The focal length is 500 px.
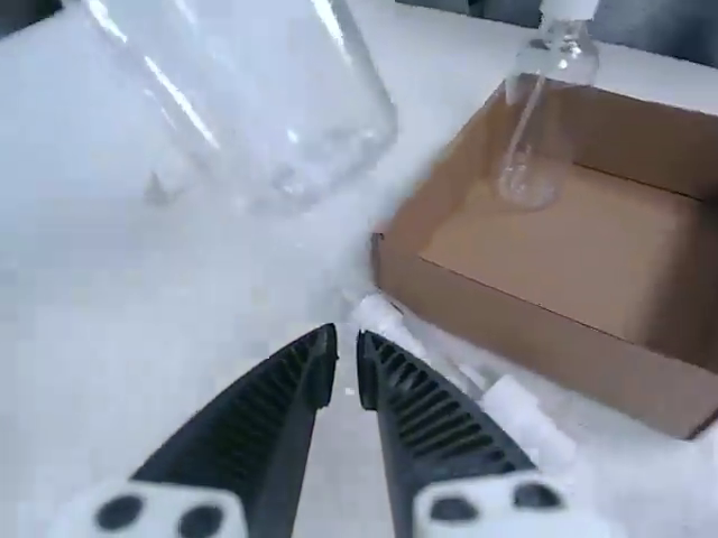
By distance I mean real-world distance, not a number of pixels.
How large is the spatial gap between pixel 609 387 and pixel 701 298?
0.090m

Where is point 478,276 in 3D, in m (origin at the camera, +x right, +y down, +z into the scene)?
(0.060, 0.004, 0.278)

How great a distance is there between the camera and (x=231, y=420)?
0.096 m

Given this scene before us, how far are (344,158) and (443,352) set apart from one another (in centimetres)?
16.9

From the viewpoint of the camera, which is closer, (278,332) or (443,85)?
(278,332)

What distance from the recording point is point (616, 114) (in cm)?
28.3

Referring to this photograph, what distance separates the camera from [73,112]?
43.3 cm

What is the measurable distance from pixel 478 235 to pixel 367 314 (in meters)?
0.085

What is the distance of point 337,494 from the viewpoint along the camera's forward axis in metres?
0.214

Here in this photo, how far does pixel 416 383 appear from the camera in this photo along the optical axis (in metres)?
0.110

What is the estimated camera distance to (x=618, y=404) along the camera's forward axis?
0.705 feet

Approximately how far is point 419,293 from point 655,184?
16.4cm

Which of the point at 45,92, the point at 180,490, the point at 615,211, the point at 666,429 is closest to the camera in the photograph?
the point at 180,490

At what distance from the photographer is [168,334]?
27.5cm

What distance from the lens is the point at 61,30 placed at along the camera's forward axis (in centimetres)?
54.9

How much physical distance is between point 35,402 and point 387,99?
311 mm

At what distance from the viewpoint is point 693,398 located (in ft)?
0.610

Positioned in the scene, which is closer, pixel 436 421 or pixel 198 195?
pixel 436 421

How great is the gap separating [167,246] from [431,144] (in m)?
0.191

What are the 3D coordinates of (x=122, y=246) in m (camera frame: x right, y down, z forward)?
(-0.157, -0.015, 0.323)

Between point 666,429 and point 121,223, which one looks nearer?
point 666,429

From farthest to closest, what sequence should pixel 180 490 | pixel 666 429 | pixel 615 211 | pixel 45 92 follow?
pixel 45 92 > pixel 615 211 > pixel 666 429 > pixel 180 490

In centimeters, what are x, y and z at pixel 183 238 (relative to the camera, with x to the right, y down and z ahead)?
(-11.8, -2.0, 32.3)
